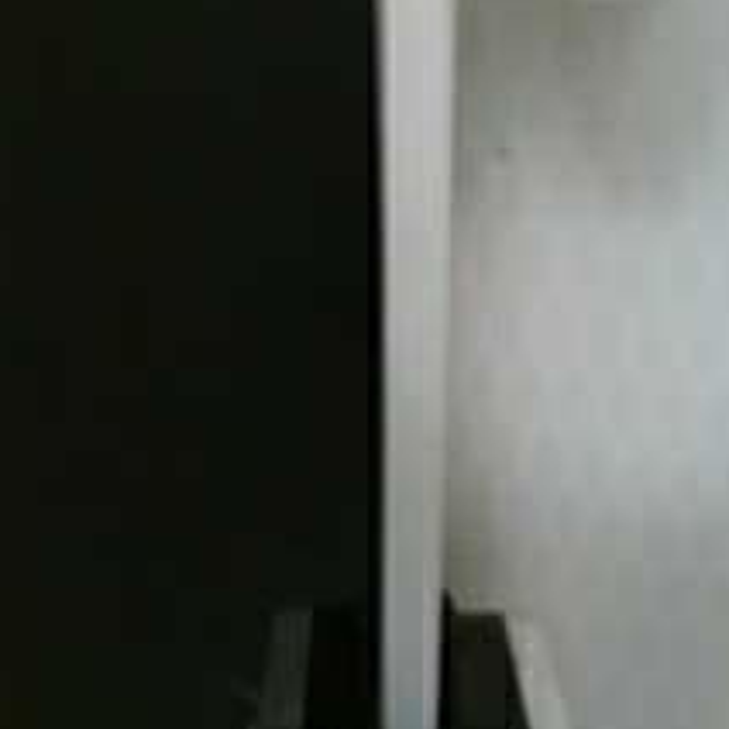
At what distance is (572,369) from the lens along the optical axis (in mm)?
84

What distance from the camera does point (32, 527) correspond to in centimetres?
11.7

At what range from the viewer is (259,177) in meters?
0.09

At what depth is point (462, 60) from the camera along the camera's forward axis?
0.08m

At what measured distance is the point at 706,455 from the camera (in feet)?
0.27

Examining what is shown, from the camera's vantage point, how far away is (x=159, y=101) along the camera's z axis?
9.3cm

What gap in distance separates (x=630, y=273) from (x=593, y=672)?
3.9cm

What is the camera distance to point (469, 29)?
78mm

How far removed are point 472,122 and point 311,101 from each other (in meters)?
0.03

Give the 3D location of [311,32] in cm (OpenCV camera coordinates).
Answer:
(-0.8, -2.9, 8.5)

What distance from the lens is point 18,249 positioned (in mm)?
104

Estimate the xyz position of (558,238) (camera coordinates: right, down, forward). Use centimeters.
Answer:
(2.9, -1.1, 8.0)

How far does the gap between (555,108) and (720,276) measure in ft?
0.09

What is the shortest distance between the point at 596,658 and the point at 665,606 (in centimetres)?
1.2

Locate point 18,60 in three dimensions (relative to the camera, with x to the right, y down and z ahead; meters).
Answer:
(-0.061, -0.030, 0.096)

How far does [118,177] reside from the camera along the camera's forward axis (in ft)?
0.32

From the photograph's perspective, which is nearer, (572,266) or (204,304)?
(572,266)

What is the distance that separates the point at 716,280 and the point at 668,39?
0.02 metres

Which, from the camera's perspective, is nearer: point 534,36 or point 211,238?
point 534,36

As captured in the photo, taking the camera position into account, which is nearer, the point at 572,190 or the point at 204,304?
the point at 572,190
